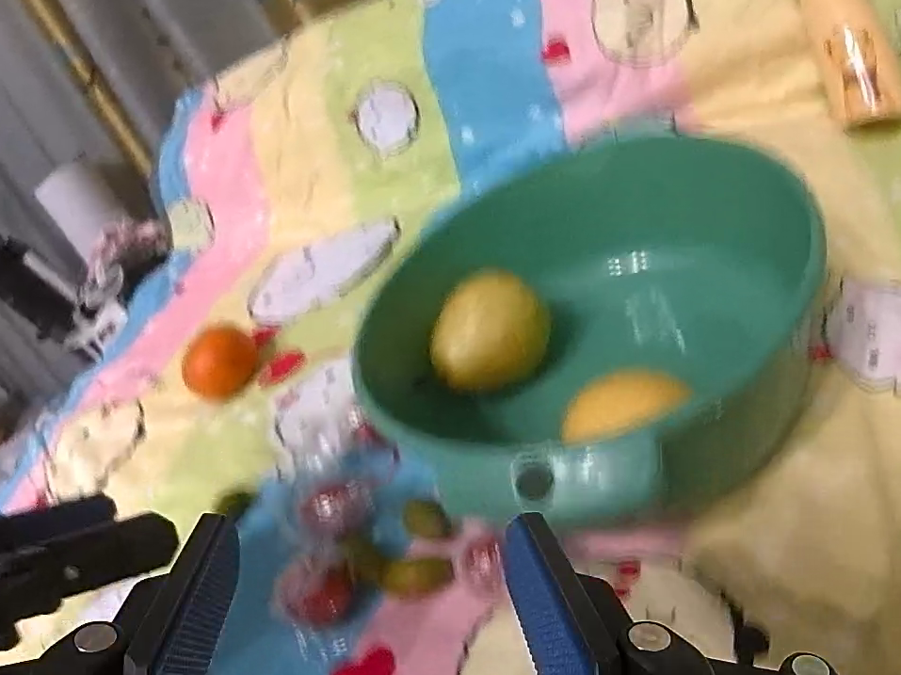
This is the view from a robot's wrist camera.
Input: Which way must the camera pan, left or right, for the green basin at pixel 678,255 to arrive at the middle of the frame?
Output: right
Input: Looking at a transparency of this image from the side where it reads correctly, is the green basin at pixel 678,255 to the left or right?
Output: right
